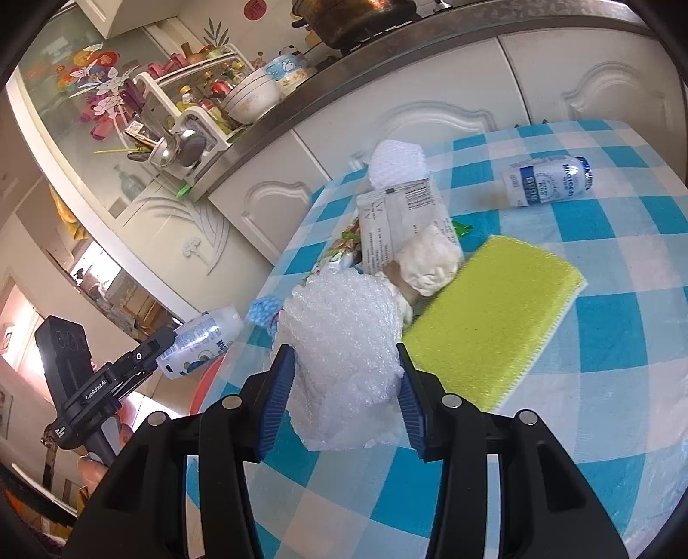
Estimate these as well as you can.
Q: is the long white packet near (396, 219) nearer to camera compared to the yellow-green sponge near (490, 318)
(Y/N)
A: N.
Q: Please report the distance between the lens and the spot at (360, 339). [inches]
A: Around 3.9 inches.
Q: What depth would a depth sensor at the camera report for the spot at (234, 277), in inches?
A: Around 33.7 inches.
